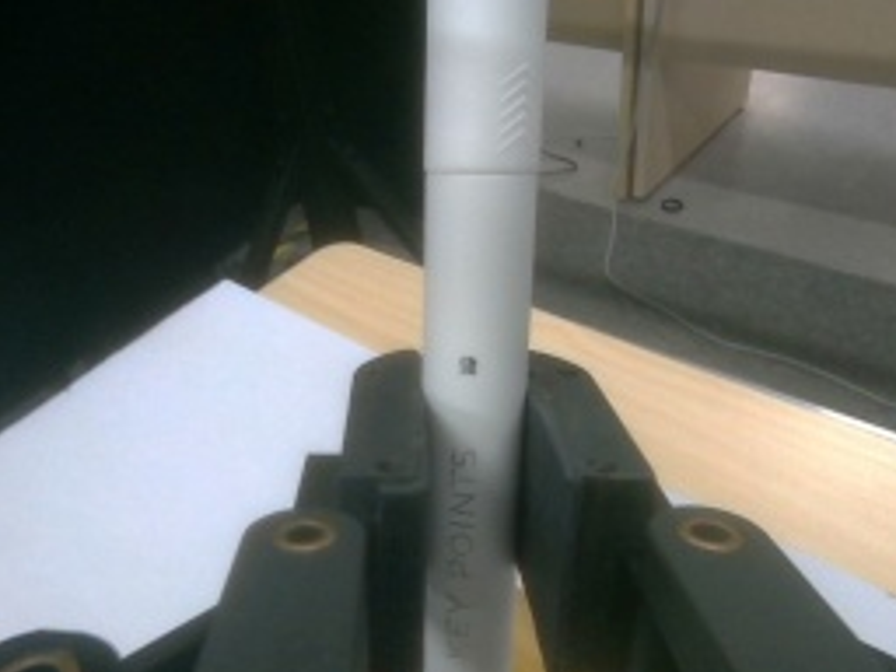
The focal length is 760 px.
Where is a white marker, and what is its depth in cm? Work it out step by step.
Pixel: (481, 288)
Endpoints: (426, 358), (528, 361)
Size in the image = √((528 - 426)² + (361 - 358)²) = 102 px
Actual size ≈ 1.2 cm
Distance from the camera = focal length × actual size / size in the image = 760 × 1.2 / 102 = 8.9 cm
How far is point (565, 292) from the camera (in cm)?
167.8
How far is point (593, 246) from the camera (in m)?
1.65
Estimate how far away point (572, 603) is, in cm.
7.6
